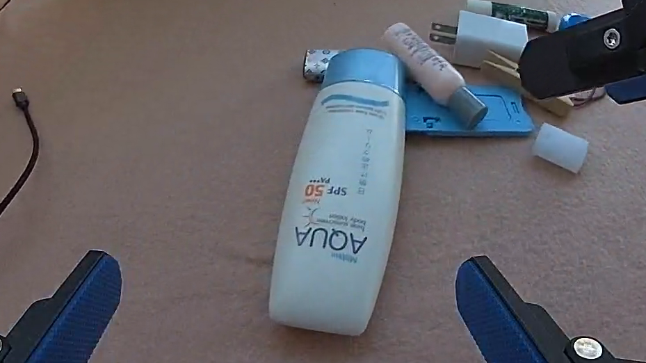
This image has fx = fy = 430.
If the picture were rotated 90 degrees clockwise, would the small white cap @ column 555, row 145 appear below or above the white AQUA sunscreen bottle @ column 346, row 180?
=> Below
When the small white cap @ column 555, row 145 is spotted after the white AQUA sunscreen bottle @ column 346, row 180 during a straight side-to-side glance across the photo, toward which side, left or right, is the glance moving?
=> Right
